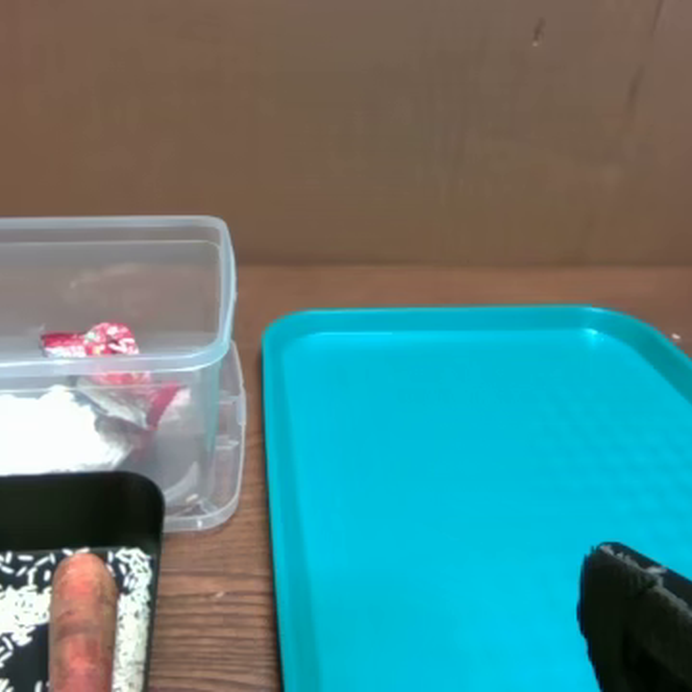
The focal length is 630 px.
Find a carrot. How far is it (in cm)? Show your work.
Location: (81, 616)
Opposite edges: (51, 620), (116, 624)
Size in pixels = √((116 - 51)² + (624 - 620)²) = 65 px
Physical size ≈ 2.5 cm
Depth = focal length · physical size / size in pixels = 630 · 2.5 / 65 = 24.2 cm
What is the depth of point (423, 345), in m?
0.483
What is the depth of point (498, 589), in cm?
29.2
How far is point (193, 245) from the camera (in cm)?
42.1
